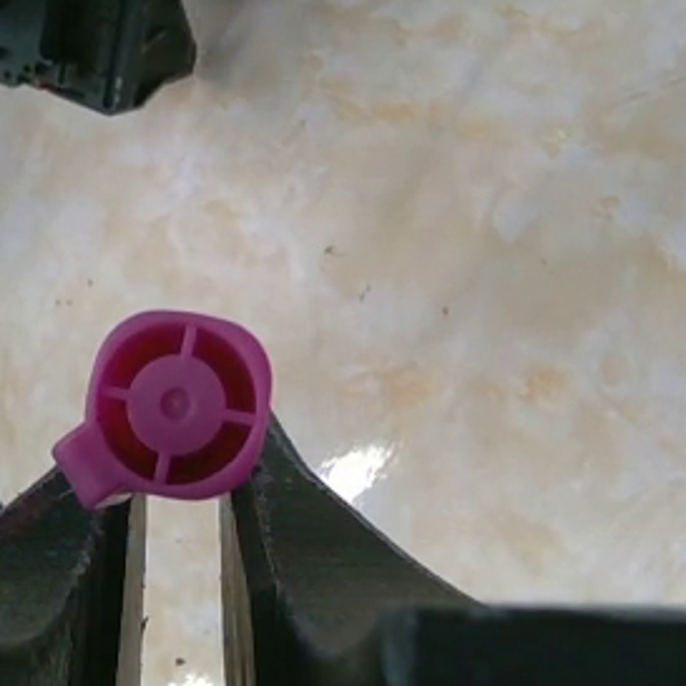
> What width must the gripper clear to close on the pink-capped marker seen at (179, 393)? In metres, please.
I'd estimate 0.017 metres.
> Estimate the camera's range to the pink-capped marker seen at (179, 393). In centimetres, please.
It's about 9.2 centimetres away.
